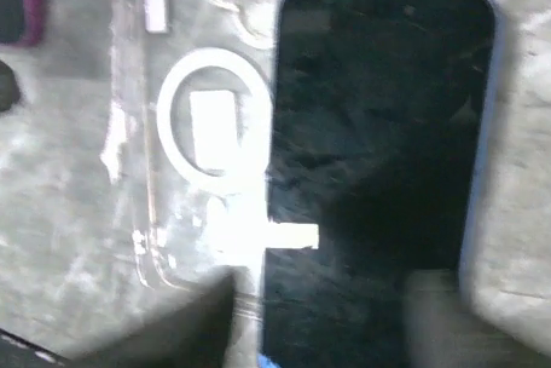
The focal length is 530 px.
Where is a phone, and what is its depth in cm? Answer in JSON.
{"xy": [387, 45], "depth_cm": 17.1}
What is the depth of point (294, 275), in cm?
20.3
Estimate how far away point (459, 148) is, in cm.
16.9
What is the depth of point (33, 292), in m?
0.278
